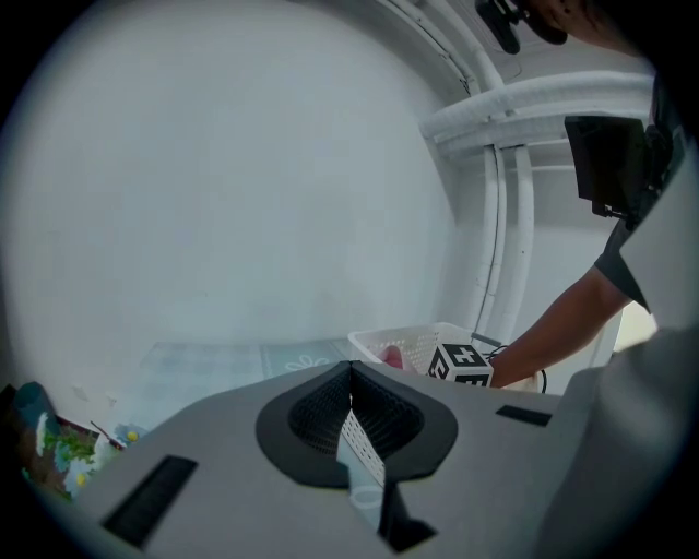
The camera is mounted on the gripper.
- farther from viewpoint pixel (459, 310) vs pixel (353, 202): Pixel (459, 310).
- straight-line distance pixel (472, 178) to pixel (416, 141): 57 centimetres.
- farther from lens, pixel (453, 240) or pixel (350, 240): Pixel (453, 240).
- spatial distance pixel (350, 240) to pixel (459, 310): 94 centimetres.
